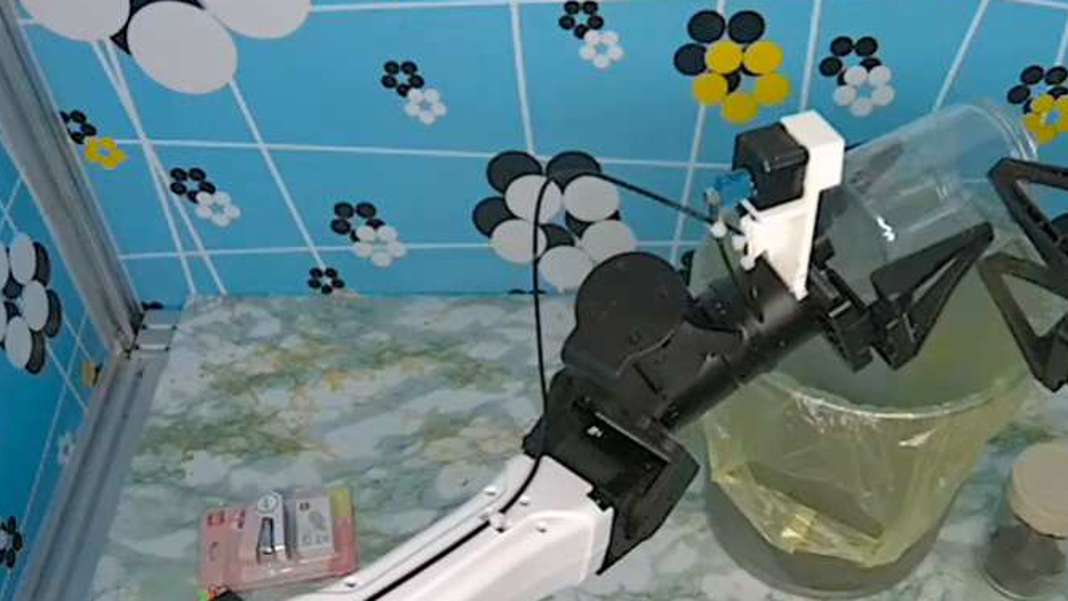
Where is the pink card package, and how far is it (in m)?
(282, 537), 1.030 m
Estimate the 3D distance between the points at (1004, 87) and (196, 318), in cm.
83.4
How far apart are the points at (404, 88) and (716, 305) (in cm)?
54.7
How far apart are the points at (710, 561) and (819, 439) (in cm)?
28.0
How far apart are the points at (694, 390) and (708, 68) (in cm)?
51.2
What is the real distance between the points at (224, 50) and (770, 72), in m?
0.484
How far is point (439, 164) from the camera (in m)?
1.129
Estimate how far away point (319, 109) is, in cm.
108.5
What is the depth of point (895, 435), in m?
0.792
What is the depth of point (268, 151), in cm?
112.0
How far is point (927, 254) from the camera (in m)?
0.611
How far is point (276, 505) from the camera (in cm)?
104.9
